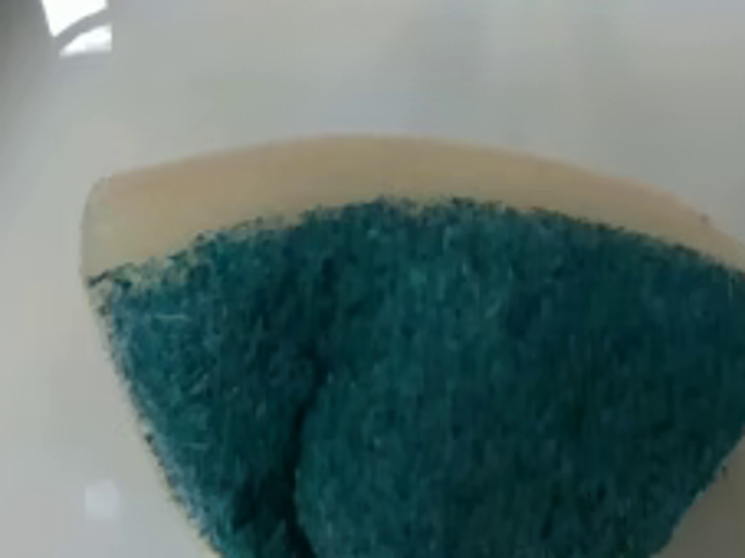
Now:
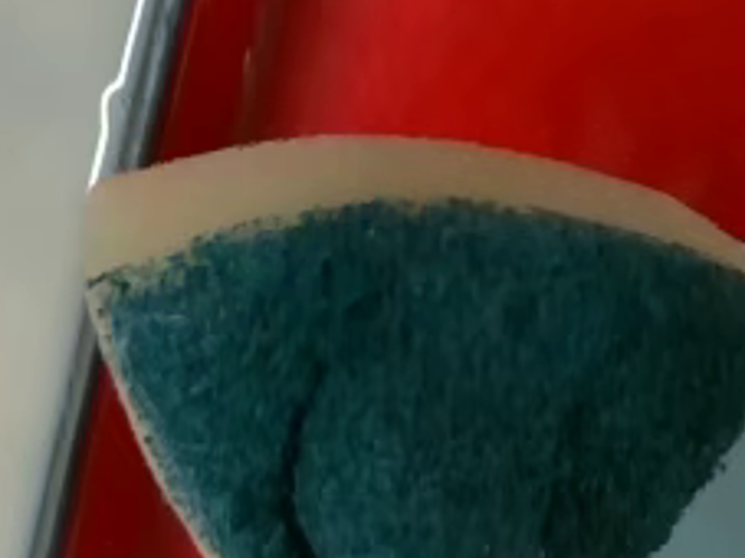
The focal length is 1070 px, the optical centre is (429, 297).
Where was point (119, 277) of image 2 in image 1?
moved
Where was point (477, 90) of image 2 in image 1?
out of view
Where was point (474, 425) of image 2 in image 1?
moved
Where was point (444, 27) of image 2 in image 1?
out of view
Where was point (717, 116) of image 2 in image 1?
out of view
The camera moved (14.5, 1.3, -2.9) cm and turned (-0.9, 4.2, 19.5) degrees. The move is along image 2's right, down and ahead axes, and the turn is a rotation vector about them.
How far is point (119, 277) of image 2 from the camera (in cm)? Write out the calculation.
Match in image 1: it moved, so can't triangulate
Depth ≈ 8.2 cm
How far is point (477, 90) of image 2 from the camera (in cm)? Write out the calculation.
Match in image 1: out of view, so can't triangulate
Depth ≈ 20.2 cm
